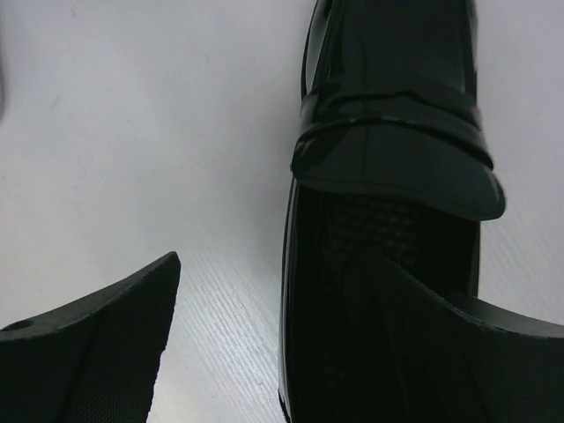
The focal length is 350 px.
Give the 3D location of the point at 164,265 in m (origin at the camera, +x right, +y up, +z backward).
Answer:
(-0.044, -0.020, -0.129)

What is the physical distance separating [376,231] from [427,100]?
60mm

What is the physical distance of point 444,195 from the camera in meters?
0.13

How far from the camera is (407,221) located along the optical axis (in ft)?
0.51

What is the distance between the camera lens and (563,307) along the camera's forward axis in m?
0.20

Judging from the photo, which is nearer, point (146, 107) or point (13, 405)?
point (13, 405)

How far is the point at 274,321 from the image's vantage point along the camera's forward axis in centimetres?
22.1

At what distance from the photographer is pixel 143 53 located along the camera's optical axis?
0.744 ft

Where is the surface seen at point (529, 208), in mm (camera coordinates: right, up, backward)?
(148, 2, -203)

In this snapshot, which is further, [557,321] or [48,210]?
[48,210]

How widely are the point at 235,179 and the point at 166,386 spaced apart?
14.7 centimetres

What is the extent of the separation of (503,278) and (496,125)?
92 mm

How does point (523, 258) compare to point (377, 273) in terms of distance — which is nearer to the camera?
point (377, 273)

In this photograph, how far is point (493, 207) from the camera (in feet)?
0.45

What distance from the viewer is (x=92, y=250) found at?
0.23 metres

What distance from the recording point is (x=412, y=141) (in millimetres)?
138

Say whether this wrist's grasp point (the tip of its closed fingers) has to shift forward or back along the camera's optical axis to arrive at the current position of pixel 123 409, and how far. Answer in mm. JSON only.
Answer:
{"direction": "back", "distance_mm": 53}

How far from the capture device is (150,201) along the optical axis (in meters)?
0.23

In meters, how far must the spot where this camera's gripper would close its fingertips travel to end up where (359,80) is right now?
0.09

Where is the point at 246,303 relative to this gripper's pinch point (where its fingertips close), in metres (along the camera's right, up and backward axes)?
(-0.020, -0.038, -0.074)

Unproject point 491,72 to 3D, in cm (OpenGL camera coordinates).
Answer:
(12.6, 8.4, -20.4)

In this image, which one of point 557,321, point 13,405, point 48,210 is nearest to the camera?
point 13,405

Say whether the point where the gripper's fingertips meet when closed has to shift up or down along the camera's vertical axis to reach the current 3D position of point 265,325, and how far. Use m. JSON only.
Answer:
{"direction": "down", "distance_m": 0.052}

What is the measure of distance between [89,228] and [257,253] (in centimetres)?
11.7

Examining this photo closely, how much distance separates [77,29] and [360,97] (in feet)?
0.67

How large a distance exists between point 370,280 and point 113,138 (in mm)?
189

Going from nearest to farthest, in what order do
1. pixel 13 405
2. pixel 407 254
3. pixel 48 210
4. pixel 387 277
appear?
pixel 13 405 < pixel 387 277 < pixel 407 254 < pixel 48 210
